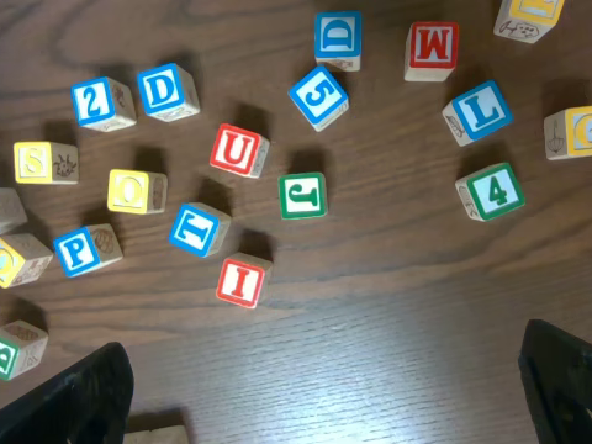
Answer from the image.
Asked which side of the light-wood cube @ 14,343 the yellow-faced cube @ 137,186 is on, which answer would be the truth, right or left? Right.
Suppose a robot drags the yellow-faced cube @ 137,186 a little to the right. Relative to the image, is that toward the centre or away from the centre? Toward the centre.
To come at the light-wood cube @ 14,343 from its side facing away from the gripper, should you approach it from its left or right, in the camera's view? Left.
